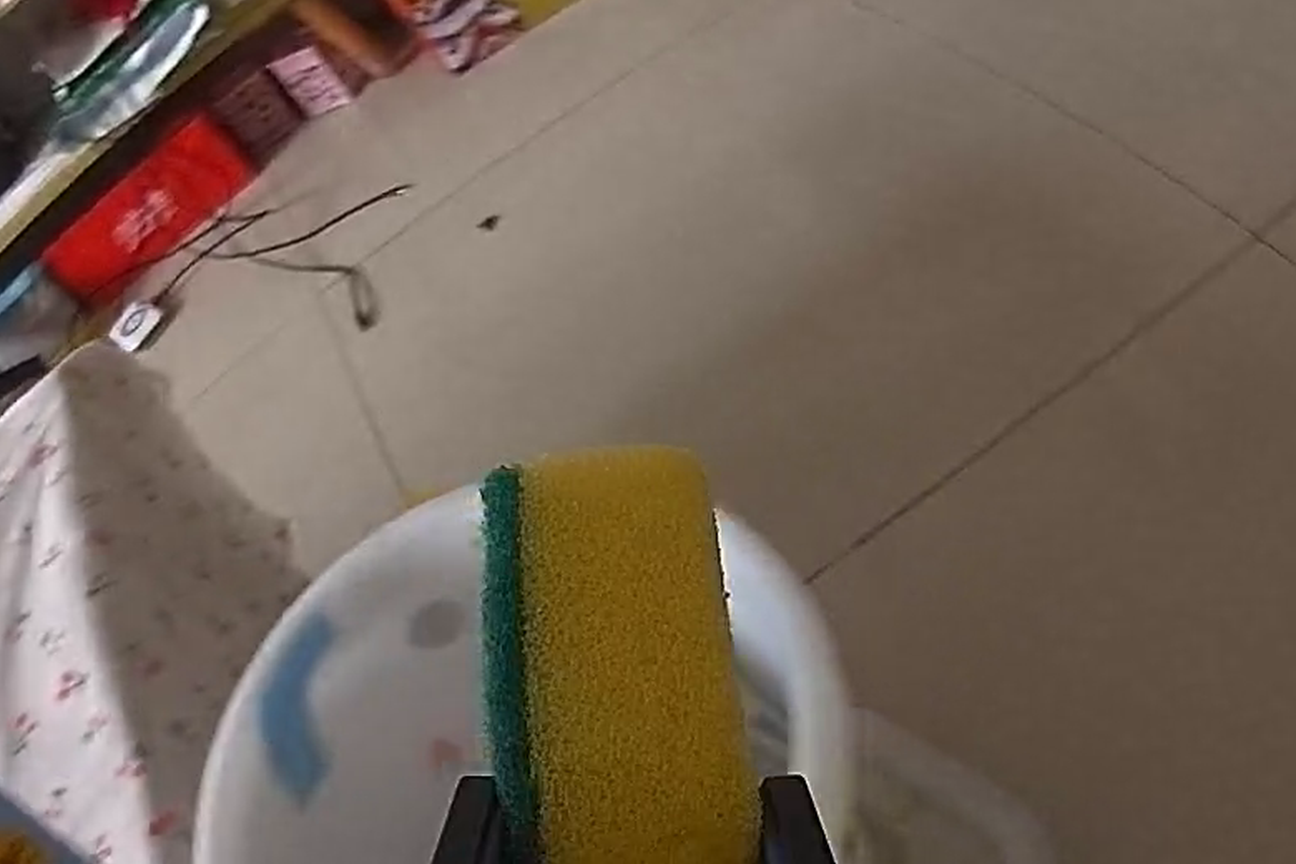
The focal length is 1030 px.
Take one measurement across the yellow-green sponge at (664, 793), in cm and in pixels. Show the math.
Real size: about 2.7 cm
Edges: (504, 808), (754, 786)
Size in pixels = sqrt((754 - 504)^2 + (808 - 786)^2) = 251 px
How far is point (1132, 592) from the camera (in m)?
0.52
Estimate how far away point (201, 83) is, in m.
1.11
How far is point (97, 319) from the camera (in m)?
1.17
